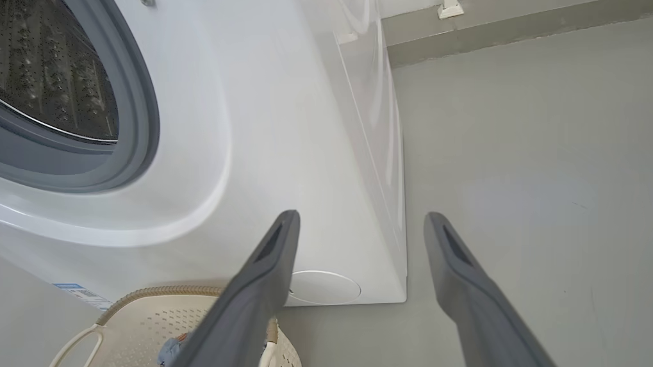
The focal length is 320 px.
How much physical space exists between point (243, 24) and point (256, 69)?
28mm

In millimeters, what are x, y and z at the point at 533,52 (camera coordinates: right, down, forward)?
(545, -344, 762)

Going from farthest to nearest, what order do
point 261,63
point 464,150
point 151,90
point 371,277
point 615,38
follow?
point 615,38
point 464,150
point 371,277
point 151,90
point 261,63

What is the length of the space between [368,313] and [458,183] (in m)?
0.280

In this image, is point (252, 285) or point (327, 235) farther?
point (327, 235)

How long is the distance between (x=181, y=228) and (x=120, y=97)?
162 millimetres

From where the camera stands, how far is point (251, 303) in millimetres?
71

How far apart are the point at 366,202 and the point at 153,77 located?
19.1 cm

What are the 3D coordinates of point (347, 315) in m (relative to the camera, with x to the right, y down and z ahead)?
(0.031, 0.192, 0.461)

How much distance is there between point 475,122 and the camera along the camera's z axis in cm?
65.4

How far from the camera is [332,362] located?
0.426 metres

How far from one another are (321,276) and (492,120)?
506 mm

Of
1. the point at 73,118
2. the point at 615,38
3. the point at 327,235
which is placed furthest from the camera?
the point at 615,38

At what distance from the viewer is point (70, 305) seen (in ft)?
2.251

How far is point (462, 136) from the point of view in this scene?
0.638 meters

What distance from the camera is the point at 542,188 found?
0.490 metres

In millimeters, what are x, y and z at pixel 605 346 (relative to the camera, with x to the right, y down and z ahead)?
(311, 184, 323)

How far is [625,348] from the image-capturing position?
31.5 cm

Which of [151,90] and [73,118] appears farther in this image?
[73,118]

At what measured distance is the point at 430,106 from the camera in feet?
2.448

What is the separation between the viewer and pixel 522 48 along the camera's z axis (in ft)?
2.610

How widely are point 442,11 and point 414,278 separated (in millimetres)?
774

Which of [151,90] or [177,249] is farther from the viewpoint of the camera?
[177,249]
